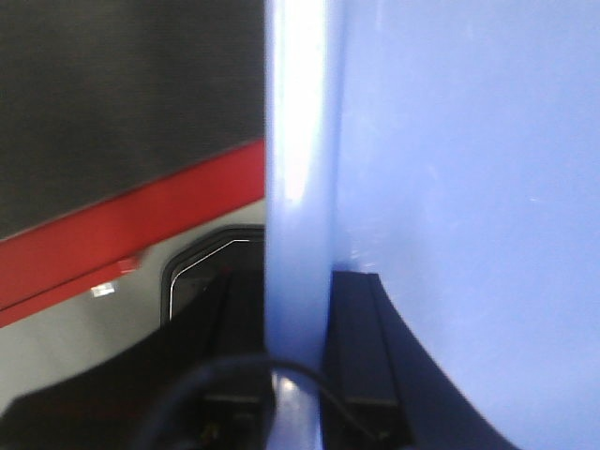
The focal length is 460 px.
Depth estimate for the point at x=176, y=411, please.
2.6 inches or so.

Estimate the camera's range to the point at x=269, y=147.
Somewhere near 3.7 inches.

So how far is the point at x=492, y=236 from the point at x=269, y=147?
Straight line: 3.7 inches.

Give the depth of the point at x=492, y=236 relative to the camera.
I'd estimate 5.9 inches.

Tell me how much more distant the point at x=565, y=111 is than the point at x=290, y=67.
2.2 inches farther.

